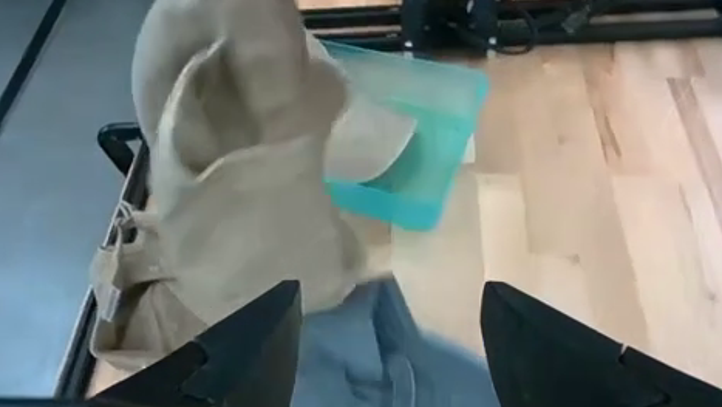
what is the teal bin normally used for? it's normally used for holding or storing things.
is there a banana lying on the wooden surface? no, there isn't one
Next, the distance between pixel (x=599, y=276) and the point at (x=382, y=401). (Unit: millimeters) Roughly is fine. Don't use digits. two hundred fifty-seven millimetres
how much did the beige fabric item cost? can't tell from the photo
